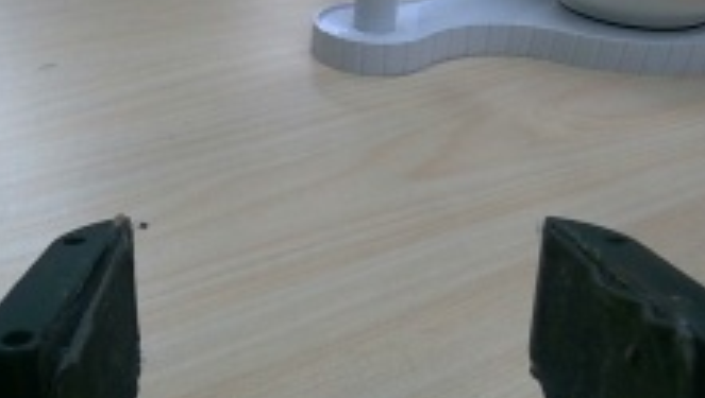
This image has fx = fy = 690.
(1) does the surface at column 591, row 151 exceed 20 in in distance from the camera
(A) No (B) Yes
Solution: A
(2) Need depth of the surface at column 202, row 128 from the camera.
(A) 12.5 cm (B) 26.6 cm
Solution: B
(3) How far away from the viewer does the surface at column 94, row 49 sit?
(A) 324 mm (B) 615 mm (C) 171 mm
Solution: A
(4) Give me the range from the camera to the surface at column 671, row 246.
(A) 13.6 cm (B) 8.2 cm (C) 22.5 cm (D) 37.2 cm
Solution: C
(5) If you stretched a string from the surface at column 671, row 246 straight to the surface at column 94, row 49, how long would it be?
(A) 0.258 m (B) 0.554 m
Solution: A
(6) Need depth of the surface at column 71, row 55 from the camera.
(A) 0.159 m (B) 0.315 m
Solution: B
